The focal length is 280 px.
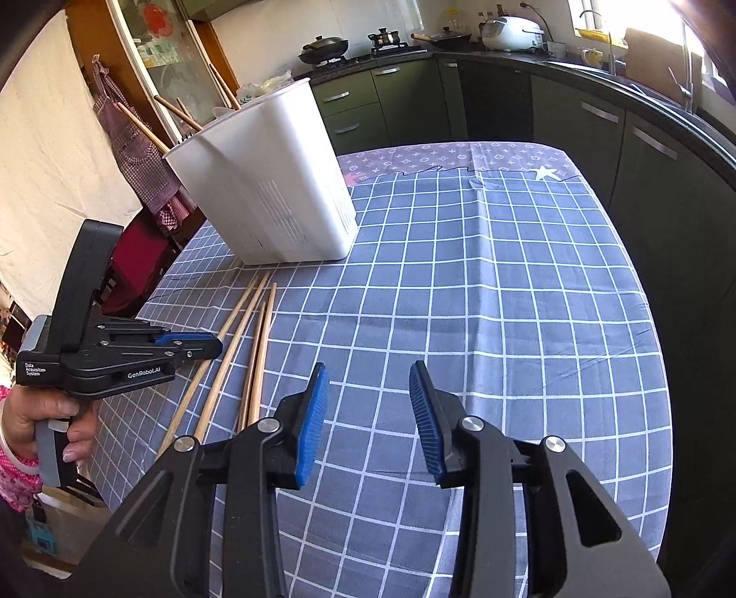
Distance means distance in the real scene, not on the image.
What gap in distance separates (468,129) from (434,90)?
34.8cm

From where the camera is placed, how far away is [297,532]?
12.6 cm

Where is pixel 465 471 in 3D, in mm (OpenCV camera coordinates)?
(27, 46, 64)

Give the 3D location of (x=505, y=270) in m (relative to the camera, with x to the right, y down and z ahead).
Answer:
(0.109, -0.026, 0.202)

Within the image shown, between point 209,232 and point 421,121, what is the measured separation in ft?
5.18

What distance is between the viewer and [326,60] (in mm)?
1281

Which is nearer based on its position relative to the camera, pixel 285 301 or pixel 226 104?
pixel 285 301

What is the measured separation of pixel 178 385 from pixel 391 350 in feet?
0.68

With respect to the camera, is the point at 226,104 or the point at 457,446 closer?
the point at 457,446

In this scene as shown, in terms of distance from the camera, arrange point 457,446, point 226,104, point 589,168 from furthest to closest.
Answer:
point 226,104 > point 589,168 > point 457,446

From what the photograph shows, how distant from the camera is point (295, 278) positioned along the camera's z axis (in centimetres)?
26.2

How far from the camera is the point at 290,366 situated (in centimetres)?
20.4

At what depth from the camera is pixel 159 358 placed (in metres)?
0.15

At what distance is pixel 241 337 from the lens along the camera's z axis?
237mm

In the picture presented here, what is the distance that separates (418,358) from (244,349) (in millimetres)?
146

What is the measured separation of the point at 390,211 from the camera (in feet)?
0.94

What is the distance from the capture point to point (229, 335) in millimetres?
243
